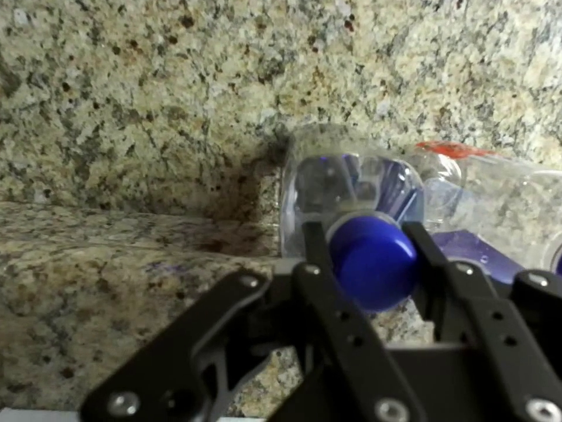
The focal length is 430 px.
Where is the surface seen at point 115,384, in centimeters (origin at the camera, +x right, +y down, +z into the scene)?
(-3.2, 3.4, 8.4)

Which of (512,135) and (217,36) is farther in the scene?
(512,135)

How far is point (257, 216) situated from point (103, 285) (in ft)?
0.451

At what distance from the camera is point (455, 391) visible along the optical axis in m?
0.084

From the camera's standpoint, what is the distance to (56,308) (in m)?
0.205

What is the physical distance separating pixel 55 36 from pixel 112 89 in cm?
4.5

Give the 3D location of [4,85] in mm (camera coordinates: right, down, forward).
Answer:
(-179, -81, 283)

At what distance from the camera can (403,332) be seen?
8.81 inches

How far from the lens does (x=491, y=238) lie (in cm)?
20.5

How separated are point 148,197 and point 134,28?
0.112 meters

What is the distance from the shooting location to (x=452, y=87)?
0.995ft

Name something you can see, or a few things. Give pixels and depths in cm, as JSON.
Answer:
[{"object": "raised granite ledge", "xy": [57, 316], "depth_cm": 20.7}]

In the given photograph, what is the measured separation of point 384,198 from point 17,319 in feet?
0.586

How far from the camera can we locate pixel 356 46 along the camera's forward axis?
11.44 inches

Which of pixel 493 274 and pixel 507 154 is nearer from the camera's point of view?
pixel 493 274

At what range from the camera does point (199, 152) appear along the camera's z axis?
304mm

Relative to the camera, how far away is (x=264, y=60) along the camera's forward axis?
289 mm

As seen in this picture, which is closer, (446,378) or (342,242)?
(446,378)
